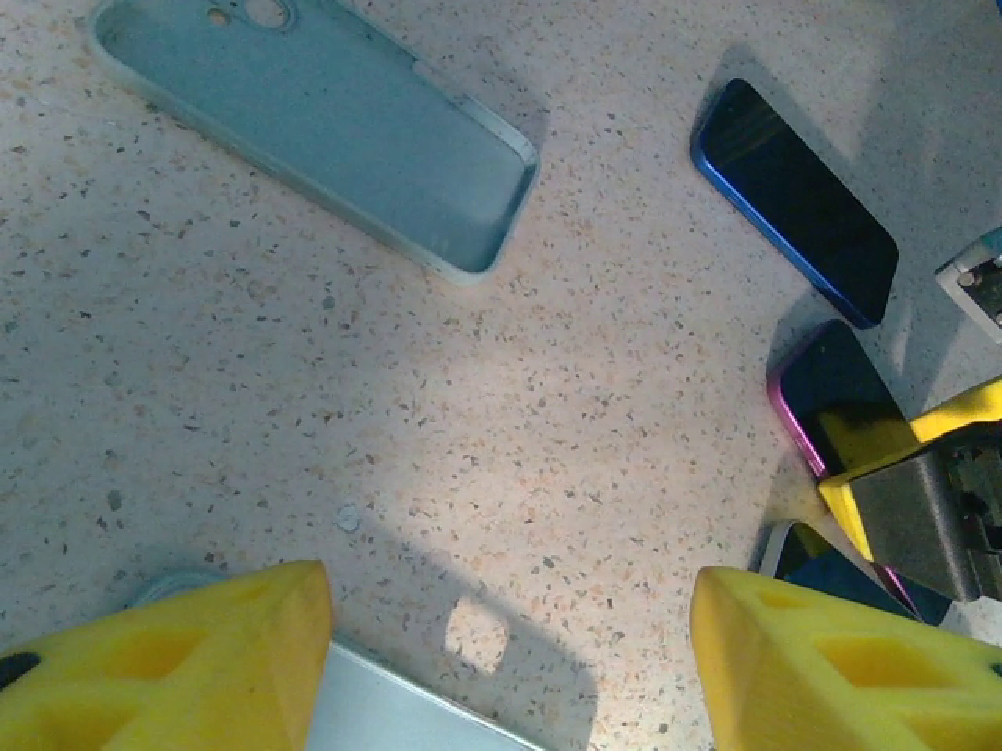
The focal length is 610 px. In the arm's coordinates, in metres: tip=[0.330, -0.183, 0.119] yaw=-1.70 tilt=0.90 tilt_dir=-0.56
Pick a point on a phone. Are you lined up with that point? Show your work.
Phone: at (753, 157)
Going straight down, the gripper lands at: (345, 587)
Error right in the picture ≈ 0.188 m
Error up in the picture ≈ 0.212 m
Picture right, in the arm's axes = (cos(yaw), sin(yaw)) = (cos(-1.70), sin(-1.70)) = (-0.129, -0.992)
Picture up, in the arm's axes = (-sin(yaw), cos(yaw)) = (0.992, -0.129)
Move = error right * picture right + error up * picture up = 0.188 * (-0.129, -0.992) + 0.212 * (0.992, -0.129) = (0.186, -0.214) m
Goal = tip + move = (0.330, -0.183) + (0.186, -0.214) = (0.516, -0.397) m
Distance to move = sqrt(0.186^2 + (-0.214)^2) = 0.284 m
Lined up (within 0.02 m)? 0.284 >= 0.02, so no
